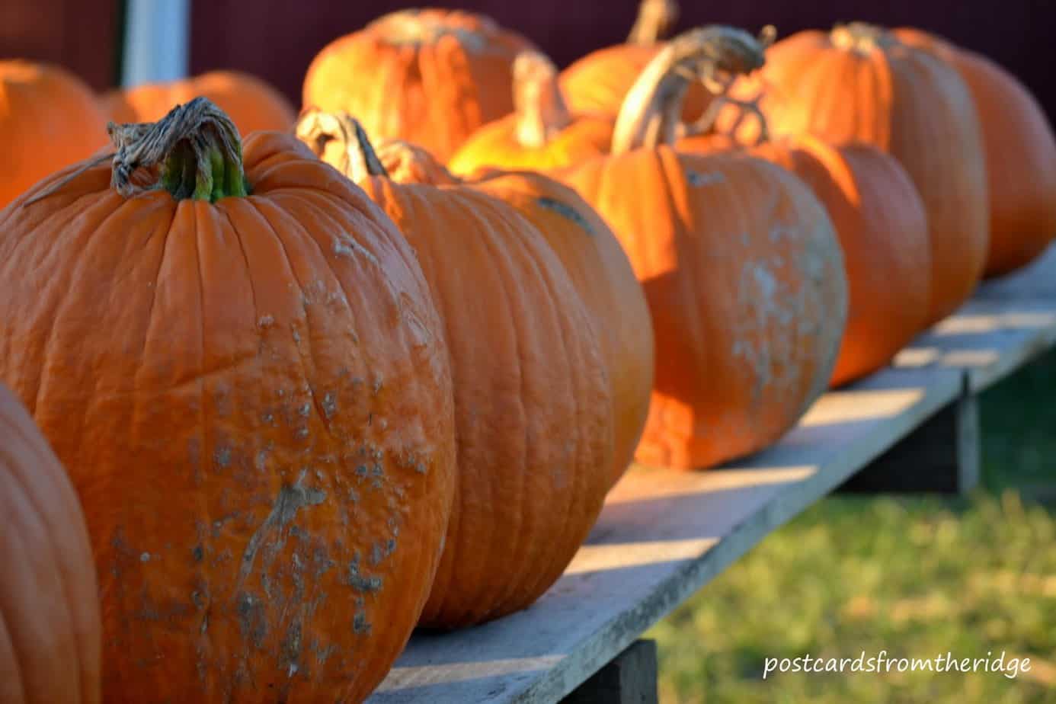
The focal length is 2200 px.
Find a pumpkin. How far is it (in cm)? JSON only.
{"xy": [500, 386], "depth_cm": 141.9}
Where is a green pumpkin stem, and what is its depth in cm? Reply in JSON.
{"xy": [676, 78], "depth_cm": 192.8}
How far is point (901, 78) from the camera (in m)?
2.585
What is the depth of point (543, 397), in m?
1.432
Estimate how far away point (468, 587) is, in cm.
144.1
